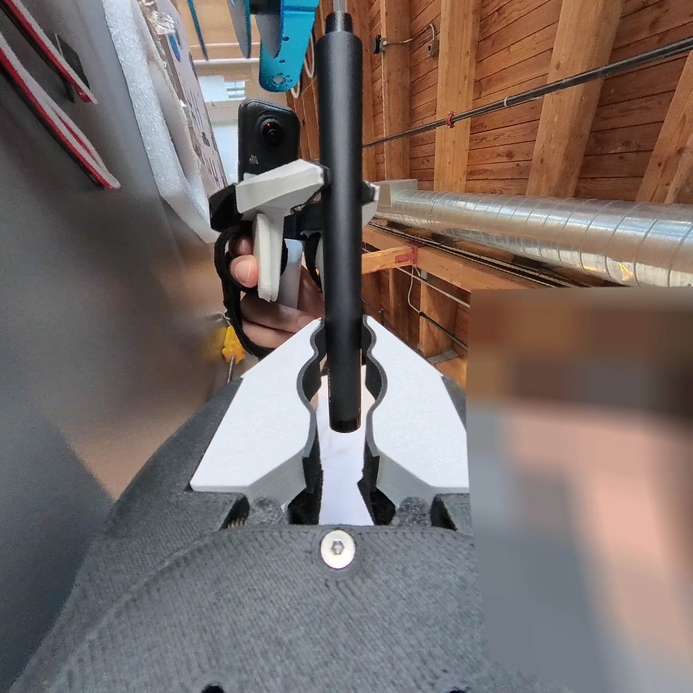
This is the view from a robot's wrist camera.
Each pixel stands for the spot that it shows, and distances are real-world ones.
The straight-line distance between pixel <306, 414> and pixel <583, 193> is 2.776m.
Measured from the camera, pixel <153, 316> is 0.124m away.
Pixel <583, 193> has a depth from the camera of 2.025m.
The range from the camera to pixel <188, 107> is 0.426m.
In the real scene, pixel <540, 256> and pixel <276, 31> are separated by 2.013m, point to point.
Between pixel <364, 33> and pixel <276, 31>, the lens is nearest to pixel <276, 31>.
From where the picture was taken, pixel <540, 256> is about 1.738m away.
